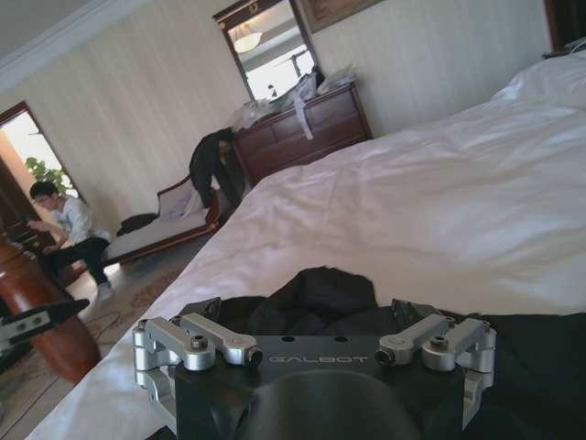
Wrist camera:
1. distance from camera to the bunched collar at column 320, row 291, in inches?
16.0 in
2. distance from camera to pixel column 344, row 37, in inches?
124.8 in
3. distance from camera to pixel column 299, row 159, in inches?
123.5 in
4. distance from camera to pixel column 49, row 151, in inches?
162.6 in
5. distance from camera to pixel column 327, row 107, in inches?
115.9 in
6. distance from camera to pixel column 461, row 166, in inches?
32.1 in
